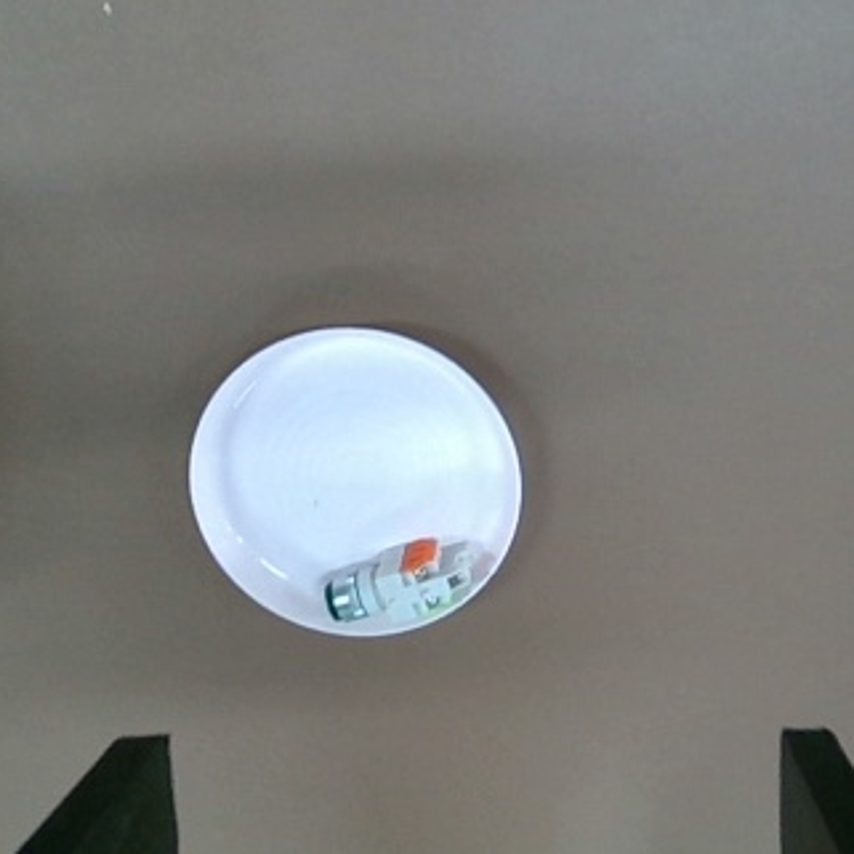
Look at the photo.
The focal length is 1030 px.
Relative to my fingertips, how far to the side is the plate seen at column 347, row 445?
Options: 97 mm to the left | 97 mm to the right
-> 97 mm to the left
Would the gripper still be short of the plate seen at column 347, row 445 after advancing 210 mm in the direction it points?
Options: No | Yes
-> Yes
